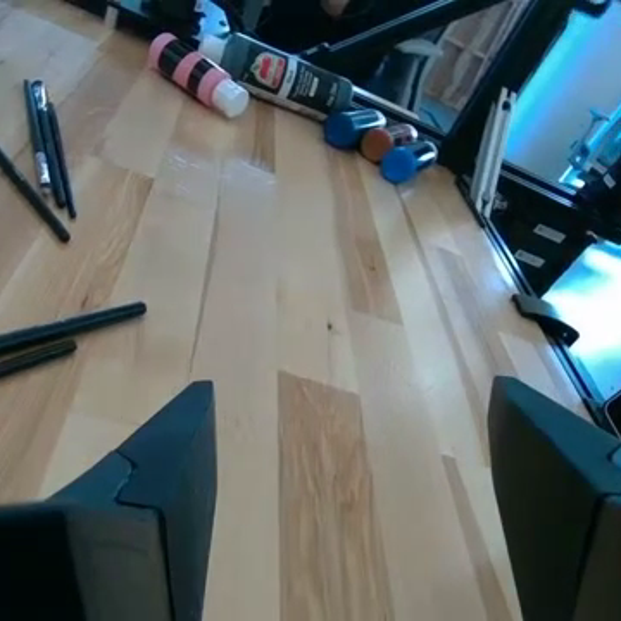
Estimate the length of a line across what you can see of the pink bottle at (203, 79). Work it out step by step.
Actual size ≈ 10.7 cm
Edge pixels: (152, 42), (244, 109)
Size in pixels = √((244 - 152)² + (109 - 42)²) = 114 px
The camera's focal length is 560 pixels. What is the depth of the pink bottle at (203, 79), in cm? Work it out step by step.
Distance = focal length × actual size / size in pixels = 560 × 10.7 / 114 = 52.6 cm
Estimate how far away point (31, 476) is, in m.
0.189
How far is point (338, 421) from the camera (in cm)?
27.2
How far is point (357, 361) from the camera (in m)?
0.314
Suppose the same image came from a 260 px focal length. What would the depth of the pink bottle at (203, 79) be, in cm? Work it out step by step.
Distance = focal length × actual size / size in pixels = 260 × 10.7 / 114 = 24.4 cm
